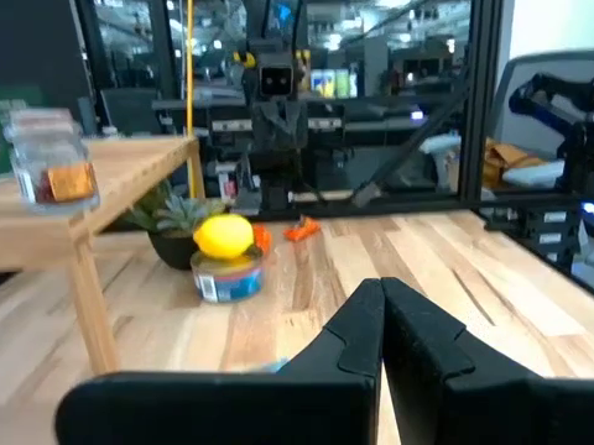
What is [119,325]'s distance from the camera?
45.0 centimetres

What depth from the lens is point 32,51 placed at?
2753 mm

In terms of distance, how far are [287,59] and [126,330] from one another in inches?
15.56

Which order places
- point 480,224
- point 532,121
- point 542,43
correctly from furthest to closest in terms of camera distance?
point 542,43 > point 532,121 > point 480,224

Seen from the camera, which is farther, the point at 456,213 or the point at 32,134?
the point at 456,213

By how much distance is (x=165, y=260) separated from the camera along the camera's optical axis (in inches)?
22.26

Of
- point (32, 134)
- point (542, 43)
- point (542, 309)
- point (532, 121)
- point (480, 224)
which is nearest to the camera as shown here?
point (32, 134)

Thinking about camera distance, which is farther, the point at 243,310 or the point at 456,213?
the point at 456,213

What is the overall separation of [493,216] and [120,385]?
77.9 centimetres

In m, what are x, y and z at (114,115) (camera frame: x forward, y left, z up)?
(2.734, 1.184, 0.699)

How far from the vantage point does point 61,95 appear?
2830 millimetres

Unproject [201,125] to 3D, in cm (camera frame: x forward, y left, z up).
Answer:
(107.2, 24.7, 25.3)

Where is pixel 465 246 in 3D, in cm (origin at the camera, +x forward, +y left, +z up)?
(58.1, -25.4, -3.6)

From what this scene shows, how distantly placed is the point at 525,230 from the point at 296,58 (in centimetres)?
53.1

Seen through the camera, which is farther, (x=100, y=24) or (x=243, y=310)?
(x=100, y=24)

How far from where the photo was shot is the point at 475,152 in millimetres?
693

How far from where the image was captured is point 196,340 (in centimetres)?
41.3

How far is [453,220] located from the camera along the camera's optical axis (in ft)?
2.25

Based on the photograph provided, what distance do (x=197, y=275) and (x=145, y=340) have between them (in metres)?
0.09

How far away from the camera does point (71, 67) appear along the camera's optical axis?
111.94 inches

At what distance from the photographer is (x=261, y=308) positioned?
18.17 inches

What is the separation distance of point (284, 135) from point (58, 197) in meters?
0.33

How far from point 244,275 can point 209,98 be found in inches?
28.99
